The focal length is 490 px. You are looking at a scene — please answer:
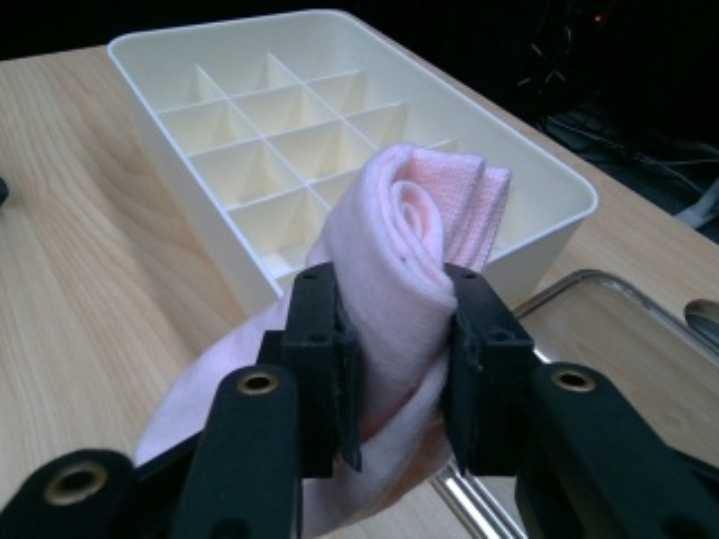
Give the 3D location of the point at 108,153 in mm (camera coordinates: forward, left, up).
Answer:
(371, 194, 90)

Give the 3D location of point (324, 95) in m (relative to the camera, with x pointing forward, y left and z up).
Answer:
(0.396, 0.028, 0.141)

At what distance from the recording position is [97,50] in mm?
482

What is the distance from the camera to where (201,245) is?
1.031 ft

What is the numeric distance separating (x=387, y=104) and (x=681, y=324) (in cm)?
26.1

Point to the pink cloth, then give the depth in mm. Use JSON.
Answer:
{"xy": [407, 270], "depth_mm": 85}

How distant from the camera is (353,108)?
41.7 cm

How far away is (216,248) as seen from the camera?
10.61 inches

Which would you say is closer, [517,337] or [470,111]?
[517,337]

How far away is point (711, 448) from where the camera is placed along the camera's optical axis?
10.51 inches

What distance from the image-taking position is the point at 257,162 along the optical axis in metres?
0.332

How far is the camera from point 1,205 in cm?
31.3

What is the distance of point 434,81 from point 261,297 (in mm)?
219

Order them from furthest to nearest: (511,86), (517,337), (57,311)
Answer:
(511,86), (57,311), (517,337)

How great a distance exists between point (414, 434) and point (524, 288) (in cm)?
23.0

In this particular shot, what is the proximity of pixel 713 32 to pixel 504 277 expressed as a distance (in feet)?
4.879

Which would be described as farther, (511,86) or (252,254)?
(511,86)

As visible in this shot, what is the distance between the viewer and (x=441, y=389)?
8.9cm
